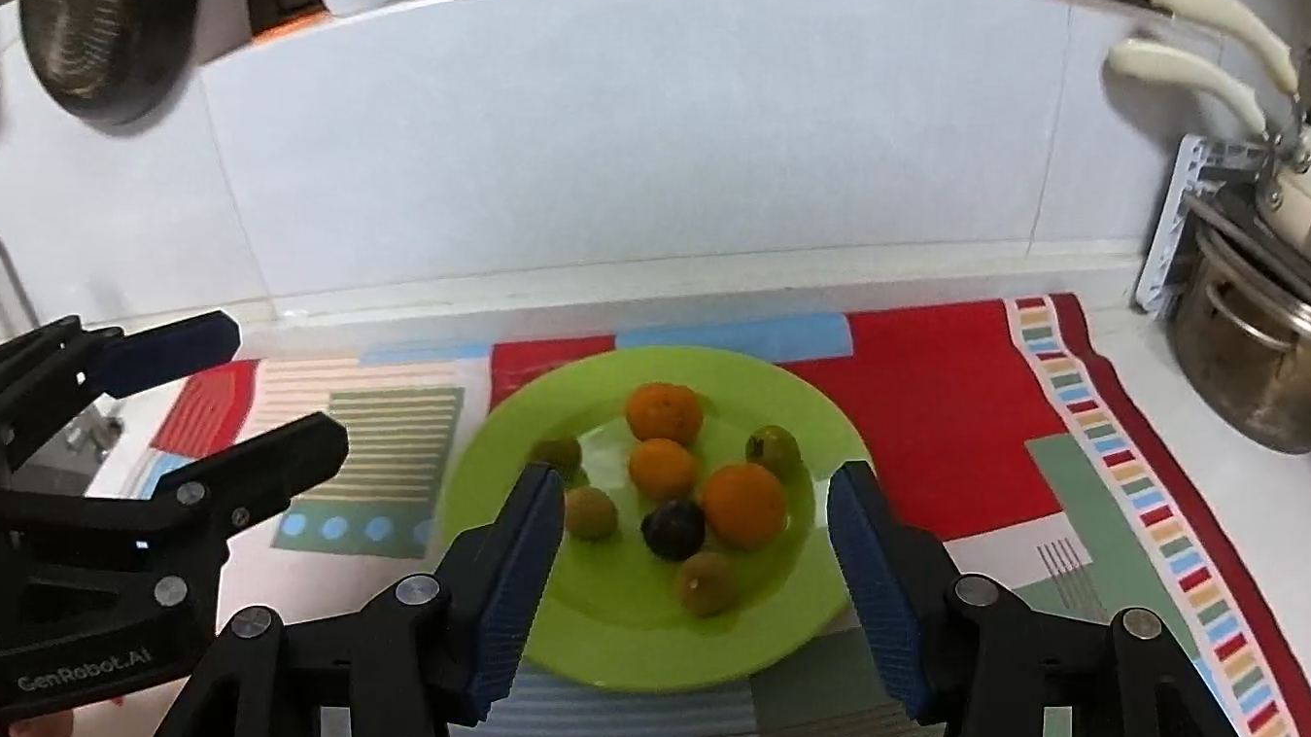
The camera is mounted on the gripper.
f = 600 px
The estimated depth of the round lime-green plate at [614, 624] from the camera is 0.234 m.
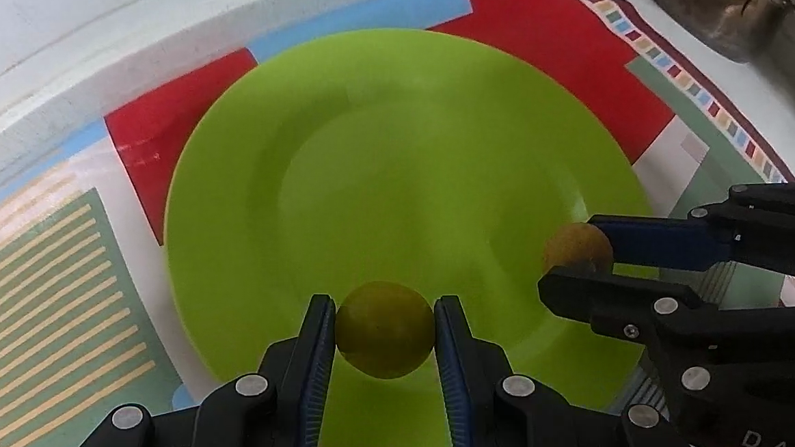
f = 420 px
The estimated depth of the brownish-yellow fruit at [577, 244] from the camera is 0.132 m.
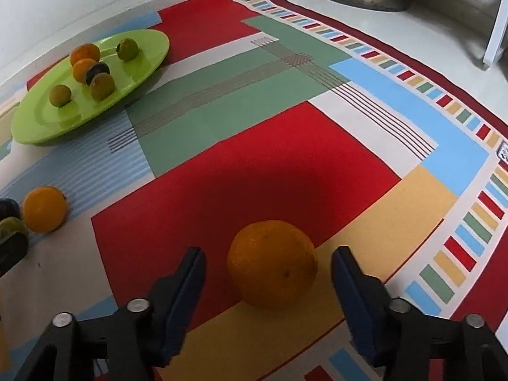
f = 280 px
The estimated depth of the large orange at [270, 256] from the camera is 0.105 m.
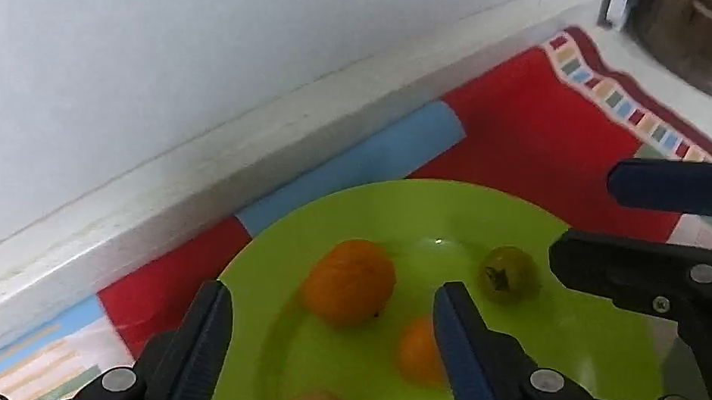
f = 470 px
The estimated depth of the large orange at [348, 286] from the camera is 0.197 m.
